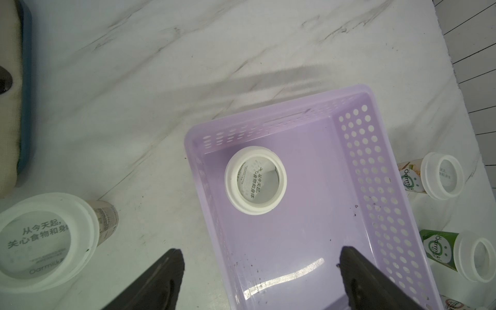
Prompt: Going by the picture, should the yogurt cup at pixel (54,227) be shifted right or left to make it more off-centre?
Response: Left

Prompt: When the yogurt cup is dragged toward the photo's centre, which side of it leads, right or left?
Response: Right

Prompt: Hit the lilac basket at pixel (345,204) sideways toward the farthest side edge of the frame. Which way is that, left or right?
Response: Left

